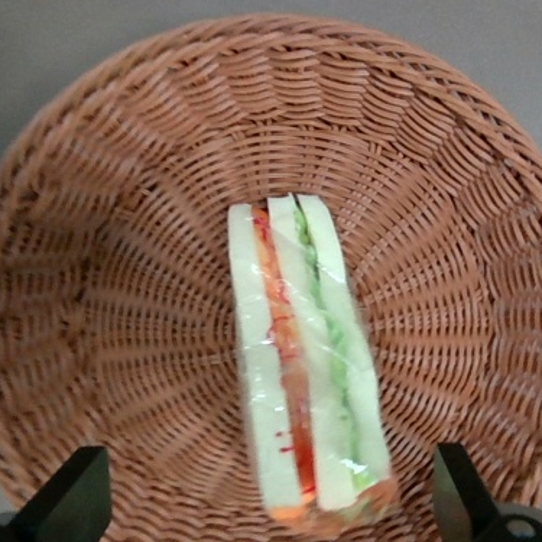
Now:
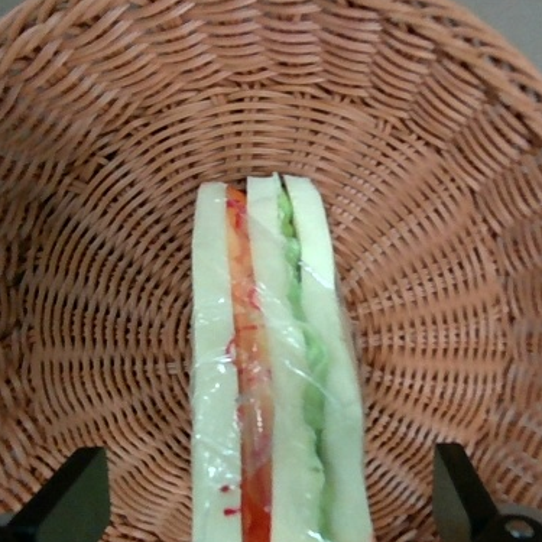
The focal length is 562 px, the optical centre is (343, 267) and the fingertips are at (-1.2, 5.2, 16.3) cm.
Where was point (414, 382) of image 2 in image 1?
[414, 357]
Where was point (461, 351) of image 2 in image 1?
[452, 330]
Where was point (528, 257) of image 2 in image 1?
[500, 248]
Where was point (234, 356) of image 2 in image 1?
[274, 339]
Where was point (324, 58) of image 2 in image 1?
[324, 98]
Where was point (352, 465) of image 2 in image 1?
[372, 412]
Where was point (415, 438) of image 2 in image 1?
[418, 404]
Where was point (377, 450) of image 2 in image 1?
[388, 416]
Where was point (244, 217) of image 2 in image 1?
[269, 231]
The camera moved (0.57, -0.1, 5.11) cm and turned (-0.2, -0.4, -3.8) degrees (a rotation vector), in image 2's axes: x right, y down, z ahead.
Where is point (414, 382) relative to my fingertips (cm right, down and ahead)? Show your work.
Same point in image 1: (414, 357)
Lens distortion: small
Corrected for the turn = (414, 357) rotated by (0.2, 0.4, 3.8) degrees = (412, 360)
Parallax in y = 360 - 382 = -22 px
Pixels from centre = 360 - 267 = 93 px
Depth = (focal length × move down - pixels from centre × move ahead) / parallax = (562 × (-0.1) - 93 × 5.11) / (-22) = (-56.2 - 475.23) / (-22) = -531.43 / (-22) = 24.2 cm
Right of the camera = (x - centre x) × depth / focal length = (414 - 343) × 24.2 / 562 = 3.1 cm
Down from the camera = (y - centre y) × depth / focal length = (382 - 267) × 24.2 / 562 = 5.0 cm
From the fingertips = (right, down, depth) - fingertips = (3.1, 5.0, 24.2) - (-1.2, 5.2, 16.3) = (4.3, -0.2, 7.9) cm
Between the fingers? no
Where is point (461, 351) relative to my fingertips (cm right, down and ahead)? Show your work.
Same point in image 1: (452, 330)
Lens distortion: small
Corrected for the turn = (452, 330) rotated by (0.2, 0.4, 3.8) degrees = (452, 335)
Parallax in y = 335 - 351 = -16 px
Pixels from centre = 335 - 267 = 68 px
Depth = (focal length × move down - pixels from centre × move ahead) / parallax = (562 × (-0.1) - 68 × 5.11) / (-16) = (-56.2 - 347.48) / (-16) = -403.68 / (-16) = 25.2 cm
Right of the camera = (x - centre x) × depth / focal length = (461 - 343) × 25.2 / 562 = 5.3 cm
Down from the camera = (y - centre y) × depth / focal length = (351 - 267) × 25.2 / 562 = 3.8 cm
From the fingertips = (right, down, depth) - fingertips = (5.3, 3.8, 25.2) - (-1.2, 5.2, 16.3) = (6.5, -1.4, 8.9) cm
Between the fingers? no
